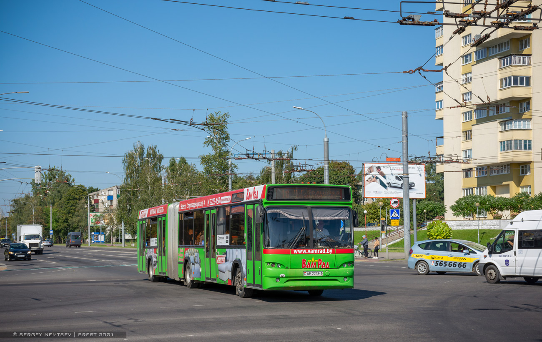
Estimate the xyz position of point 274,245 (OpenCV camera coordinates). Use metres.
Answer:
(0.09, 1.77, 14.01)

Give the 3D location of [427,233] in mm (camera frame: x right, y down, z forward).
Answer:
(12597, 5002, 46906)

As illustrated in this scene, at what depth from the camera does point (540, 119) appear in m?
52.9

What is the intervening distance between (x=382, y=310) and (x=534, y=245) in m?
9.01

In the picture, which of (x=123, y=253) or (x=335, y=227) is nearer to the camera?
(x=335, y=227)

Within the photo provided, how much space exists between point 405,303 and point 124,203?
6641 centimetres

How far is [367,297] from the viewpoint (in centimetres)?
1518

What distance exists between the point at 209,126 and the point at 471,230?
3252cm

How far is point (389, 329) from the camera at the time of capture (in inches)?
386

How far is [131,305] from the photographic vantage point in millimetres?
14383

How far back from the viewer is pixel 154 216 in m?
23.4

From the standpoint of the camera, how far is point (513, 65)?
52.9 meters

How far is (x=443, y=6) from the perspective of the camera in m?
15.2

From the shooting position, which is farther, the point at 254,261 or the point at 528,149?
the point at 528,149

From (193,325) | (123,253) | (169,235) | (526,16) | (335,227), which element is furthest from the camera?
(123,253)

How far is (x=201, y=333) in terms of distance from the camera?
31.8ft

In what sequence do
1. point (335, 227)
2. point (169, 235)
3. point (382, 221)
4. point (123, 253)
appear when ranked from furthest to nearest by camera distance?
point (123, 253) → point (382, 221) → point (169, 235) → point (335, 227)

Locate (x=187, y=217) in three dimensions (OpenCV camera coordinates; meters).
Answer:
(-2.81, 1.56, 19.73)

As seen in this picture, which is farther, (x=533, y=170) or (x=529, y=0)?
(x=533, y=170)

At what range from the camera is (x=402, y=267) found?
3028 cm

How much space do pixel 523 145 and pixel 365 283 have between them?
3900 centimetres

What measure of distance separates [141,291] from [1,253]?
59.4m

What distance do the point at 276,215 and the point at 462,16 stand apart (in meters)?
6.86
